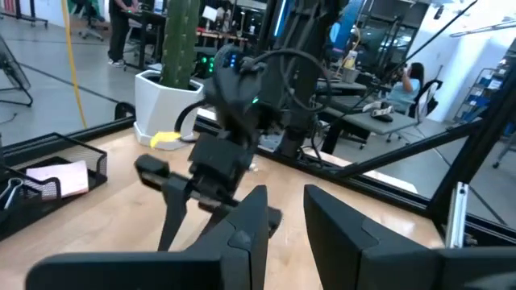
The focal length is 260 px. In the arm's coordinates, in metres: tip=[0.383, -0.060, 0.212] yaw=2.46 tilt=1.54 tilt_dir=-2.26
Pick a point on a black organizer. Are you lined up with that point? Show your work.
Black organizer: pixel (31, 206)
Going straight down, the gripper lands: below the picture
Offset right in the picture ~ -0.237 m
Offset up in the picture ~ 0.165 m
Picture right, in the arm's axes = (cos(yaw), sin(yaw)) = (cos(2.46), sin(2.46)) = (-0.777, 0.630)
Picture up, in the arm's axes = (-sin(yaw), cos(yaw)) = (-0.630, -0.777)
Move = offset right * picture right + offset up * picture up = -0.237 * (-0.777, 0.630) + 0.165 * (-0.630, -0.777) = (0.080, -0.278) m
Goal = tip + move = (0.383, -0.060) + (0.080, -0.278) = (0.463, -0.338) m
Length of the move = sqrt(0.080**2 + (-0.278)**2) = 0.289 m
Lined up (within 0.02 m)? 0.289 >= 0.02, so no
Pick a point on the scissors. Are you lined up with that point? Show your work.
Scissors: pixel (14, 182)
Going straight down, the gripper lands: below the picture
Offset right in the picture ~ -0.271 m
Offset up in the picture ~ 0.185 m
Picture right, in the arm's axes = (cos(yaw), sin(yaw)) = (cos(2.46), sin(2.46)) = (-0.777, 0.630)
Picture up, in the arm's axes = (-sin(yaw), cos(yaw)) = (-0.630, -0.777)
Move = offset right * picture right + offset up * picture up = -0.271 * (-0.777, 0.630) + 0.185 * (-0.630, -0.777) = (0.094, -0.314) m
Goal = tip + move = (0.383, -0.060) + (0.094, -0.314) = (0.477, -0.374) m
Length of the move = sqrt(0.094**2 + (-0.314)**2) = 0.328 m
Lined up (within 0.02 m)? 0.328 >= 0.02, so no
